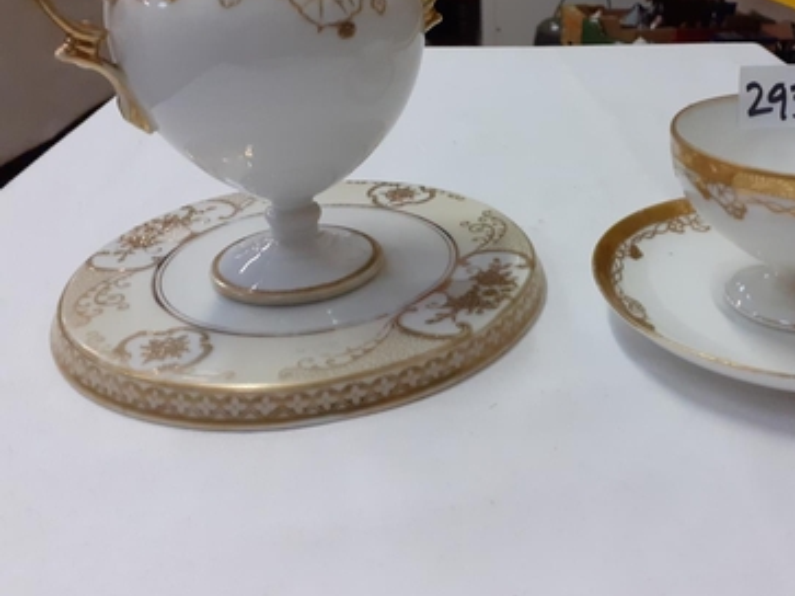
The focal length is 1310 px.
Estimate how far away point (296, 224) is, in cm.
47.2
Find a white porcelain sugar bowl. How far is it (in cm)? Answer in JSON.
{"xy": [261, 53], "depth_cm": 40.6}
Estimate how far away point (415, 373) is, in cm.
42.5
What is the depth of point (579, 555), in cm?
36.6
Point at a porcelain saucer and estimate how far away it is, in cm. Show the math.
Pixel: (296, 349)
Endpoints: (55, 345), (542, 279)
Apparent size = sqrt((542 - 55)^2 + (345 - 279)^2) = 491 px
Real size ≈ 16.6 cm
Distance from the camera = focal length * real size / apparent size = 1310 * 16.6 / 491 = 44.3 cm
